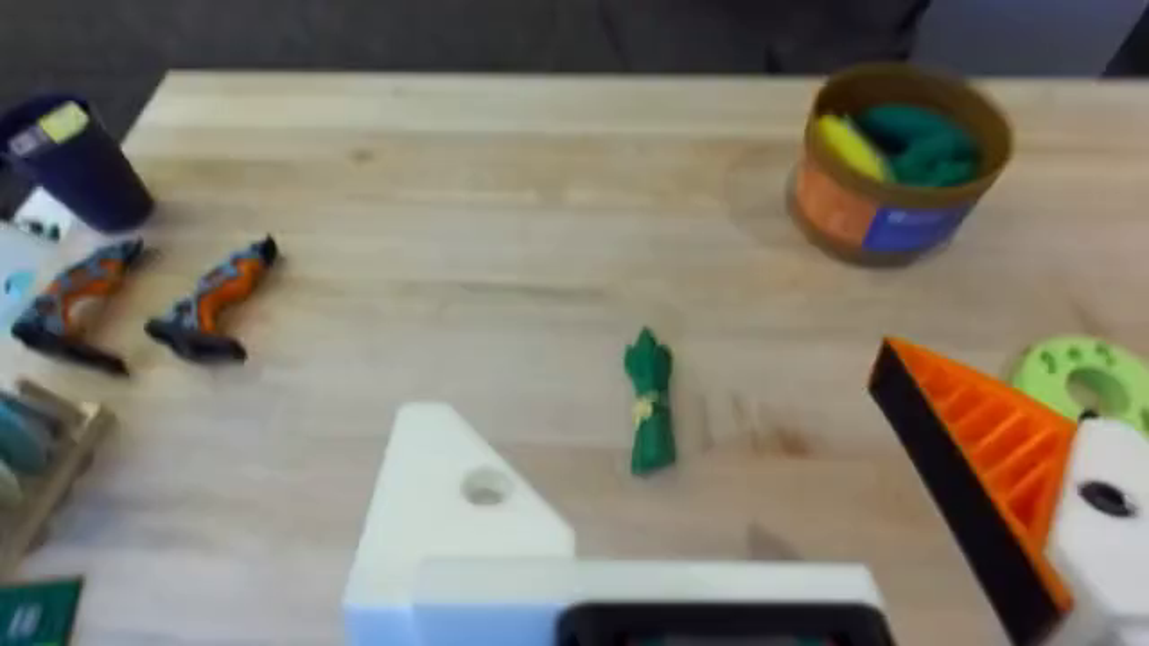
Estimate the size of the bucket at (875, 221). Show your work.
Physical size ~ 15.2 cm
Edge pixels: (872, 265), (927, 72)
Apparent size = sqrt((927 - 872)**2 + (265 - 72)**2) = 201 px
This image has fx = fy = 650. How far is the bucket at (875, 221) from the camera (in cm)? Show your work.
Depth = focal length * physical size / apparent size = 650 * 15.2 / 201 = 49.2 cm
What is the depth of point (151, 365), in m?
0.50
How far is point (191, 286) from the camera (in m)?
0.54
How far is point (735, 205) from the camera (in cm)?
56.1
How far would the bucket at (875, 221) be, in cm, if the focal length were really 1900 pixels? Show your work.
Depth = focal length * physical size / apparent size = 1900 * 15.2 / 201 = 143.7 cm
